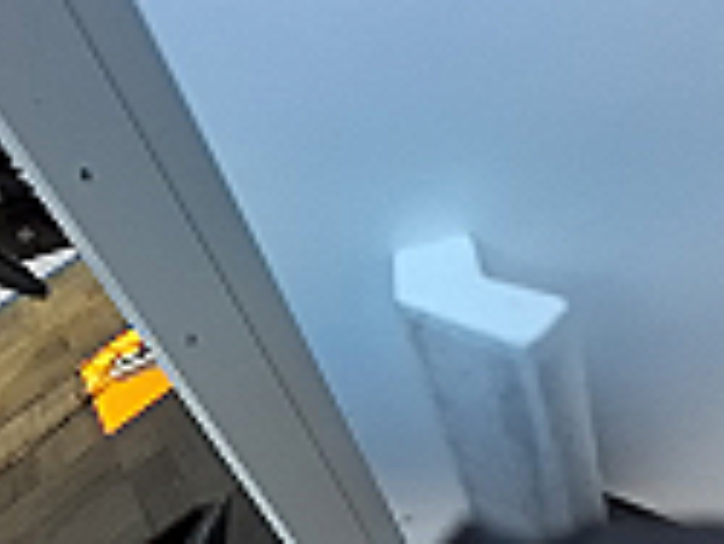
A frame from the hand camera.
Less than 100 cm from the camera: is that where the spot at pixel (107, 483) is? (yes/no) Answer: No.
Report the depth value at the spot at pixel (101, 483). Answer: The spot at pixel (101, 483) is at a depth of 156 cm.
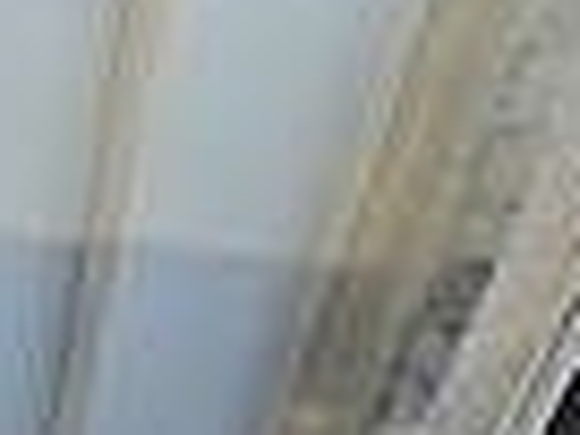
Less than 10 cm from the camera: is that where the spot at pixel (498, 371) is? (yes/no) Answer: No.
Report the depth value at the spot at pixel (550, 285). Answer: The spot at pixel (550, 285) is at a depth of 22 cm.
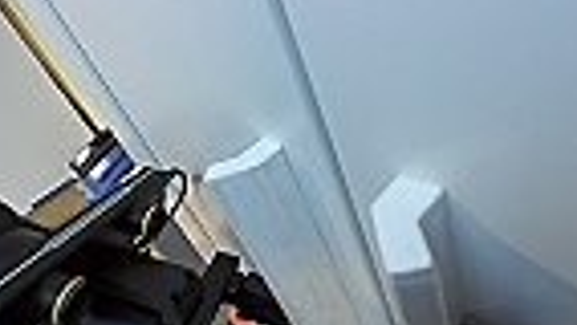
Less than 9.6 cm from the camera: is that where the spot at pixel (217, 172) is? (yes/no) Answer: No.
Report the depth value at the spot at pixel (46, 79). Answer: The spot at pixel (46, 79) is at a depth of 182 cm.
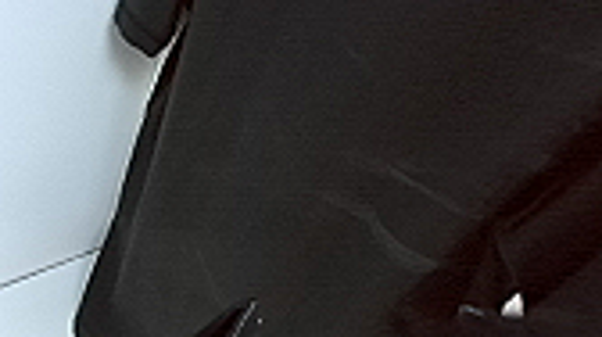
Less than 22 cm from the camera: is that where the spot at pixel (166, 16) is? (yes/no) Answer: No.
Report the depth value at the spot at pixel (163, 16). Answer: The spot at pixel (163, 16) is at a depth of 32 cm.
